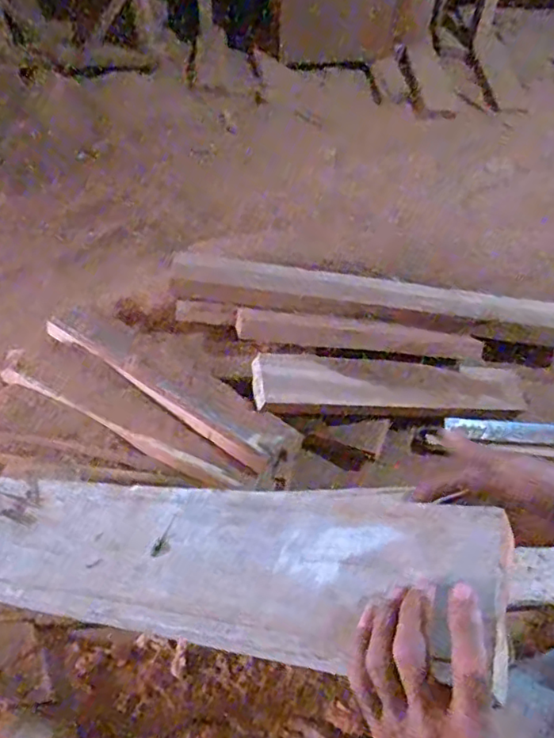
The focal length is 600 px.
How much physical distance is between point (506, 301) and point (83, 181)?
1.25 metres

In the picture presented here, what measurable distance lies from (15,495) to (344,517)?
13.99 inches

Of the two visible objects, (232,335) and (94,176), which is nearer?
(232,335)

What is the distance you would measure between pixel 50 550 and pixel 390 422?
0.94 meters

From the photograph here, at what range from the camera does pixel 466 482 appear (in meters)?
1.42

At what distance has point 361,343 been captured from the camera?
4.709 feet

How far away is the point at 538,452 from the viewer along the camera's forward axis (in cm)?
141.3

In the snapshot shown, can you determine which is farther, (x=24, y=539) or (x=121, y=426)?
(x=121, y=426)

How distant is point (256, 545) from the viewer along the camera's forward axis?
0.45 m

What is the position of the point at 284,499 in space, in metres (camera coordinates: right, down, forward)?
(0.006, 0.103, 0.470)

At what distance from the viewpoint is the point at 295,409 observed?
4.121ft

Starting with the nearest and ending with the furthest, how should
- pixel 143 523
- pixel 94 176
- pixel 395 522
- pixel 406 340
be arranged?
pixel 395 522, pixel 143 523, pixel 406 340, pixel 94 176

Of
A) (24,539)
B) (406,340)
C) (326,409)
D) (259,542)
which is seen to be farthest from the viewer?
(406,340)

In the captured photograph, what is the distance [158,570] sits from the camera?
0.47 metres

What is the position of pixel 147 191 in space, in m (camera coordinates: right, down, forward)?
(-0.378, -0.517, 1.790)

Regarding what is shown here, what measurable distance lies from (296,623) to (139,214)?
64.46 inches

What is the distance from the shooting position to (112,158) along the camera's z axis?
1.75m

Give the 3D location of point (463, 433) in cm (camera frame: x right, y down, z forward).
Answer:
(43.4, 15.3, 140.2)

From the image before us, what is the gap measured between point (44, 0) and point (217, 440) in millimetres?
1447

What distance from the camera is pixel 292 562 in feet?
1.40

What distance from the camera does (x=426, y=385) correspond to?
4.657ft

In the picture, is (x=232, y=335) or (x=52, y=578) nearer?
(x=52, y=578)

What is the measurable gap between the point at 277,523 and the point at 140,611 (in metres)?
0.13
